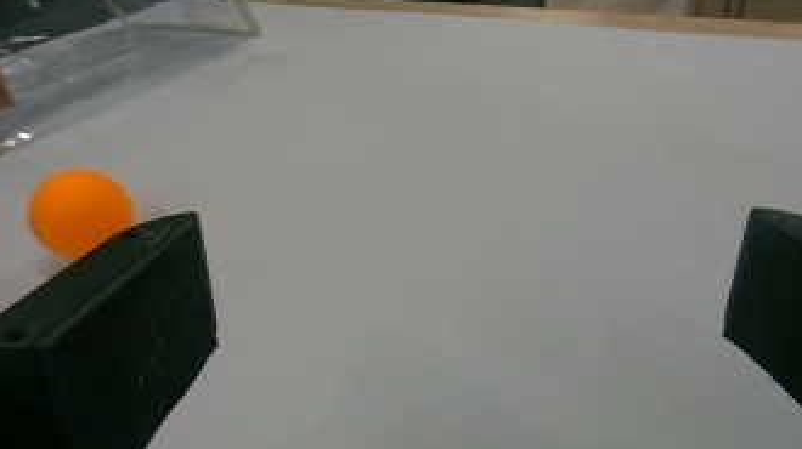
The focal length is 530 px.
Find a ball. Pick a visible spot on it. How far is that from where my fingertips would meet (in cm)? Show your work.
Where the fingertips would meet: at (473, 270), depth ≈ 11.2 cm
Ball: at (78, 209), depth ≈ 22.6 cm
Forward = object depth - fingertip depth = 22.6 - 11.2 = 11.4 cm
Right of the fingertips ≈ -16.1 cm
Down from the fingertips ≈ -1.9 cm
Total distance = sqrt(forward^2 + right^2 + down^2) = sqrt(11.4^2 + (-16.1)^2 + (-1.9)^2) = 19.8 cm
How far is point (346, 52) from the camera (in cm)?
44.7
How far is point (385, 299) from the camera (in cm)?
20.3
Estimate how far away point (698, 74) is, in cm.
31.4
